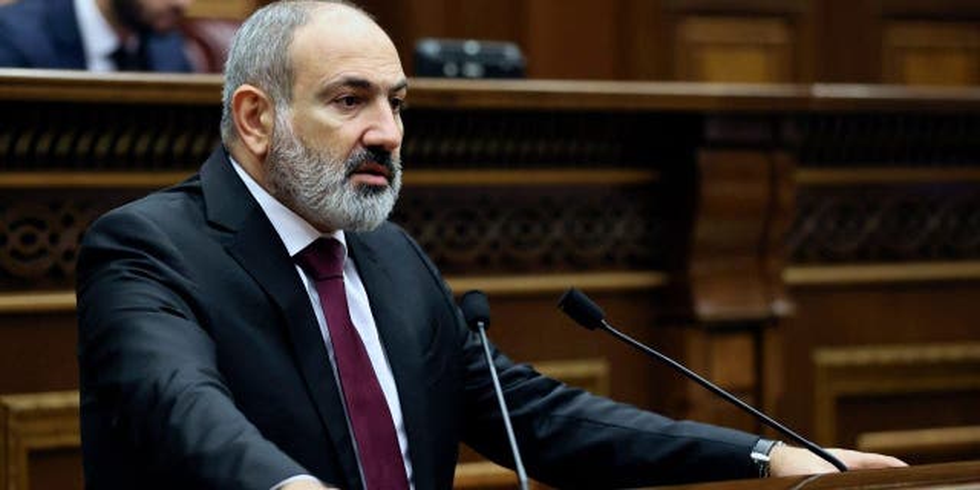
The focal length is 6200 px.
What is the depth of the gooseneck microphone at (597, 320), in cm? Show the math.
Opposite edges: (566, 291), (844, 471)
True size across the view ≈ 36.4 cm
Size in the image = sqrt((844 - 566)^2 + (471 - 291)^2) = 331 px
Depth = focal length * true size / size in the image = 6200 * 36.4 / 331 = 681.8 cm
